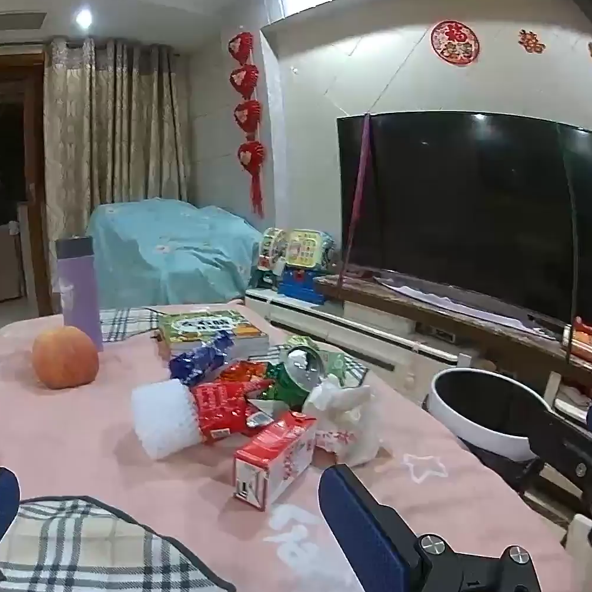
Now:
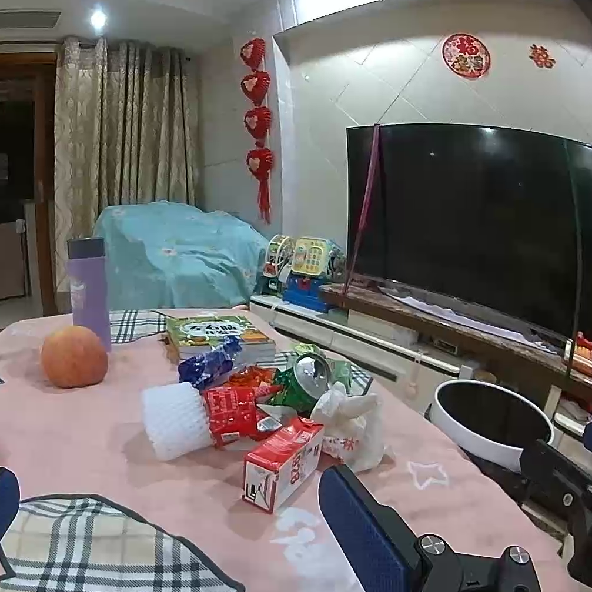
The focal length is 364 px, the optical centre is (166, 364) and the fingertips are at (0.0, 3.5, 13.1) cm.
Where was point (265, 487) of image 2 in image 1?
[256, 485]
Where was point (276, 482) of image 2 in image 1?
[266, 479]
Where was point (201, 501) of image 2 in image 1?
[193, 500]
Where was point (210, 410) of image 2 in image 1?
[199, 406]
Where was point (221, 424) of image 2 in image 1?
[210, 420]
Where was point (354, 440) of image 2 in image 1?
[348, 434]
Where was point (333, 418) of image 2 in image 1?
[326, 411]
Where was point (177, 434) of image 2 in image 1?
[167, 432]
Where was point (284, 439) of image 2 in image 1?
[275, 434]
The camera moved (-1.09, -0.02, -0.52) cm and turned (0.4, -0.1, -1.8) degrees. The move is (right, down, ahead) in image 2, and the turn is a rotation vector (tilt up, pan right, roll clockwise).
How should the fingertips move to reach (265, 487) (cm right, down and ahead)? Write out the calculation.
Same point in image 1: (256, 485)
Lens distortion: too large to triangulate
Depth: about 26.4 cm
Right of the camera: about 7.7 cm
Down from the camera: about 9.6 cm
From the fingertips = (right, down, depth) - fingertips = (7.7, 9.6, 26.4) - (0.0, 3.5, 13.1) = (7.7, 6.1, 13.3) cm
If I closed now, would that point be between the fingertips? no
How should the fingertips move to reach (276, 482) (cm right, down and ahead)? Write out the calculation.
Same point in image 1: (266, 479)
Lens distortion: too large to triangulate
Depth: about 25.7 cm
Right of the camera: about 8.4 cm
Down from the camera: about 9.0 cm
From the fingertips = (right, down, depth) - fingertips = (8.4, 9.0, 25.7) - (0.0, 3.5, 13.1) = (8.4, 5.5, 12.6) cm
If I closed now, would that point be between the fingertips? no
